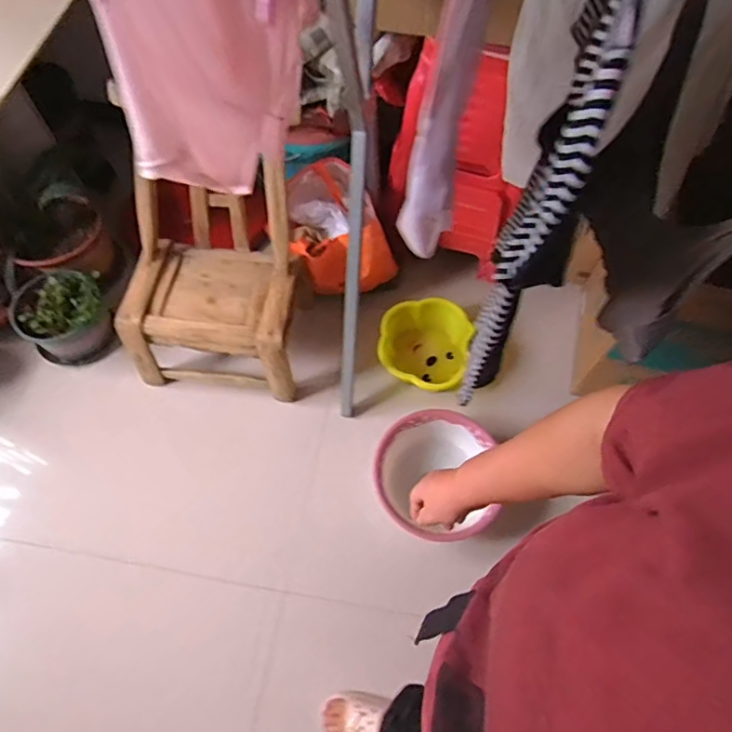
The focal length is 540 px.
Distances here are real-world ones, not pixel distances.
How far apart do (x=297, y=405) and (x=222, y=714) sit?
713mm

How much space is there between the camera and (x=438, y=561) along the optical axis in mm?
1228

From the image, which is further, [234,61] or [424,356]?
[424,356]

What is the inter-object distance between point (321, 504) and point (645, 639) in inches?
46.39

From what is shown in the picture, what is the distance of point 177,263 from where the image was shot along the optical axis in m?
1.28

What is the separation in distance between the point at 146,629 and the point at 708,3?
147.8 cm

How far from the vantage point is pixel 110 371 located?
5.037ft

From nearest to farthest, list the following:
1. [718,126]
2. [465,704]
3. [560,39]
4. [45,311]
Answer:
[465,704] → [718,126] → [560,39] → [45,311]

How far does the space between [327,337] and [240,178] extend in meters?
0.81

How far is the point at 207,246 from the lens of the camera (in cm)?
131.0

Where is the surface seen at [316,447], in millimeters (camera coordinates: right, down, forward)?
(-124, 208, 1371)

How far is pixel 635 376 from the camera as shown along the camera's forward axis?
1.18 m

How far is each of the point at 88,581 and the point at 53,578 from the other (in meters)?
0.08

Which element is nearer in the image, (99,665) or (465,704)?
(465,704)

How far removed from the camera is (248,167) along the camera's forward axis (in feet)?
2.34

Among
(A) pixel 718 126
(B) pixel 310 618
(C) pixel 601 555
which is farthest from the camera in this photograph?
(B) pixel 310 618

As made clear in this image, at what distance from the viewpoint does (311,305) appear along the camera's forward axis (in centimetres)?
146.2

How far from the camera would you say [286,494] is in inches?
54.49

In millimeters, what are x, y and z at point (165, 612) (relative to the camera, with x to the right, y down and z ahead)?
(-457, 562, 1253)

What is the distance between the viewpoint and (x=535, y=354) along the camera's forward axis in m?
1.54

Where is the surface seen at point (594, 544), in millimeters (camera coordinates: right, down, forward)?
(113, 88, 260)

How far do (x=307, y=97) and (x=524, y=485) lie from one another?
105.6 centimetres
